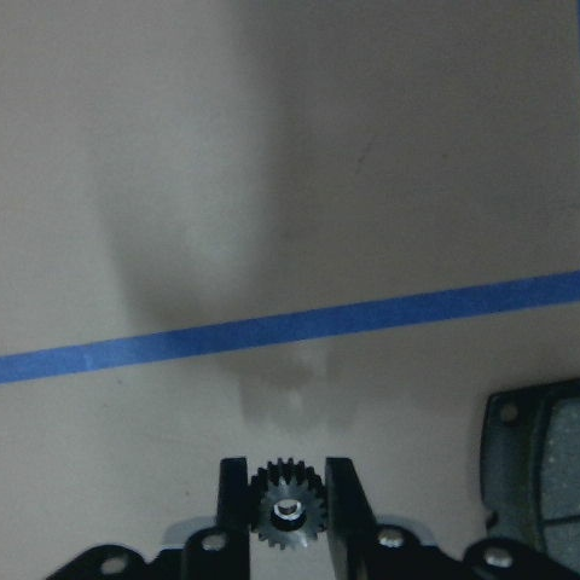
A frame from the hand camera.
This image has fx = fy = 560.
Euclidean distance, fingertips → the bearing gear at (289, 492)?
0.7 cm.
